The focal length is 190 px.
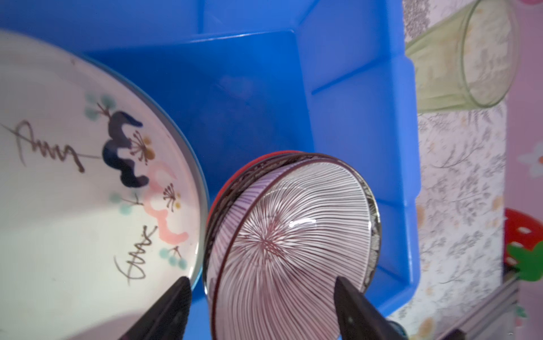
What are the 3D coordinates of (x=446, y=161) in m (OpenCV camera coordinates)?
(0.289, -0.025, 0.300)

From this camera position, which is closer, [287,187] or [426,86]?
[287,187]

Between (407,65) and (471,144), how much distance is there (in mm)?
319

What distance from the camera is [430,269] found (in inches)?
12.71

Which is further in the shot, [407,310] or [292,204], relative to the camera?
[407,310]

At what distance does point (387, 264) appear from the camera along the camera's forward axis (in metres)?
0.164

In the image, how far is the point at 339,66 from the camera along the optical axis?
0.497 feet

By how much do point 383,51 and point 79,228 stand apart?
0.225 metres

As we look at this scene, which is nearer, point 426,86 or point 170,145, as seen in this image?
point 170,145

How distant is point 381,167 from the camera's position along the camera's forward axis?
14.4 cm

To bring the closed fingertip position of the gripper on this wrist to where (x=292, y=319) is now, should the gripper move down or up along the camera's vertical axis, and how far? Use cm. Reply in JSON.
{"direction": "down", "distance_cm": 4.2}

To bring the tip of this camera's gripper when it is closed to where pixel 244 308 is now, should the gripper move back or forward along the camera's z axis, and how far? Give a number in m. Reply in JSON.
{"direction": "forward", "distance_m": 0.031}

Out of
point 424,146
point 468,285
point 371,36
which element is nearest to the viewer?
point 371,36

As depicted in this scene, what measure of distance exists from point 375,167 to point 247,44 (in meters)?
0.151

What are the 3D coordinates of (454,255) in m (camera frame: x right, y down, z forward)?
(0.344, 0.129, 0.341)

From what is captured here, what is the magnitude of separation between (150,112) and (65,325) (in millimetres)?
149

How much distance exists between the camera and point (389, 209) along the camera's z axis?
0.485 ft

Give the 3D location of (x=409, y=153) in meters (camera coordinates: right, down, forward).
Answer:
(0.101, -0.016, 0.131)

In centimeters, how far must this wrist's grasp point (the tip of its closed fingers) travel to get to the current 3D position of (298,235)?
6.8

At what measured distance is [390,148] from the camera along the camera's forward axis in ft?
0.435

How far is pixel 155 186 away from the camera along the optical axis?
0.438 feet

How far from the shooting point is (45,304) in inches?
4.99

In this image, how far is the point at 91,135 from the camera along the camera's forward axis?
4.69 inches

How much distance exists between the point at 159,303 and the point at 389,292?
164 mm

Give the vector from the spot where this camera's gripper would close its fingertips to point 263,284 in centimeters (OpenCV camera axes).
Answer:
(0.1, 2.2, 4.6)

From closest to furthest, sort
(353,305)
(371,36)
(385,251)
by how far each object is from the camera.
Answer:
(353,305), (371,36), (385,251)

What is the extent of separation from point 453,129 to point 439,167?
0.195 ft
